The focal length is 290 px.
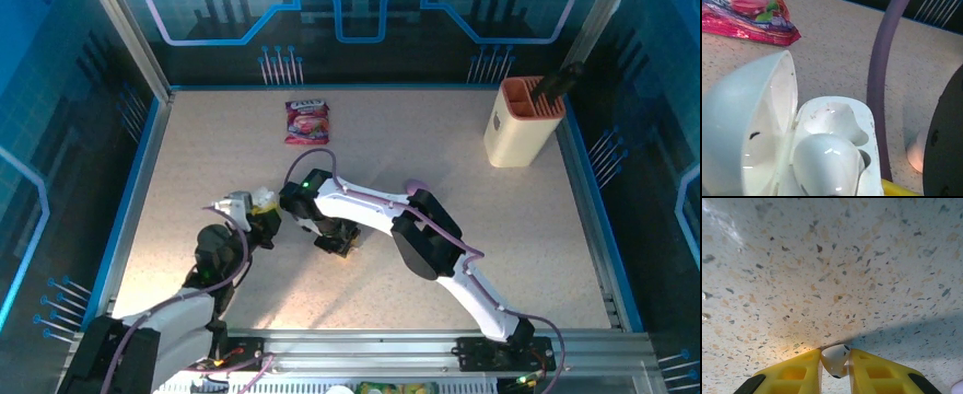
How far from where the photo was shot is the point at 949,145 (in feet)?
0.339

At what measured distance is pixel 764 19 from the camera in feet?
1.144

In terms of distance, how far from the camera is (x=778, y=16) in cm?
35.7

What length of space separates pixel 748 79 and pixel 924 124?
35.8 cm

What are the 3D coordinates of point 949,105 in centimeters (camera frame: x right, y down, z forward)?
(4.4, 0.3, 11.3)

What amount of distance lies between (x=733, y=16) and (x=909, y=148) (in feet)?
0.803

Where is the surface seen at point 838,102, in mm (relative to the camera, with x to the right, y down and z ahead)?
(2, 1, 82)

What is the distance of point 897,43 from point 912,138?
0.814ft

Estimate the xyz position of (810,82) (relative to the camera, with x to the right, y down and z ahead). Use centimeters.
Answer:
(-2.6, -1.8, 34.4)

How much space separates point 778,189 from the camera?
0.199 ft

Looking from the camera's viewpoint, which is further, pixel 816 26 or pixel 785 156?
pixel 816 26

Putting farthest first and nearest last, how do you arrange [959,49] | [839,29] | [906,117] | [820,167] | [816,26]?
[959,49], [839,29], [816,26], [906,117], [820,167]

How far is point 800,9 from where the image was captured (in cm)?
47.4

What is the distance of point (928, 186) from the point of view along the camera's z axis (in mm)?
114

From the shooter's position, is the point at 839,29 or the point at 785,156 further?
the point at 839,29

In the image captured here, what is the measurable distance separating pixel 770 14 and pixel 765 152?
32.0cm

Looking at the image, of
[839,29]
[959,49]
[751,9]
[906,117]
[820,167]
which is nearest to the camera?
[820,167]

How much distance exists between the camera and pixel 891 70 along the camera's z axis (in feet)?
1.503

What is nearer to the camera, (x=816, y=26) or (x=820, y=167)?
(x=820, y=167)

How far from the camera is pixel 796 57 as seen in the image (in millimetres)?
367

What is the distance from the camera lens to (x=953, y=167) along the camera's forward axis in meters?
0.097

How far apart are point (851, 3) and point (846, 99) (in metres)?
0.551
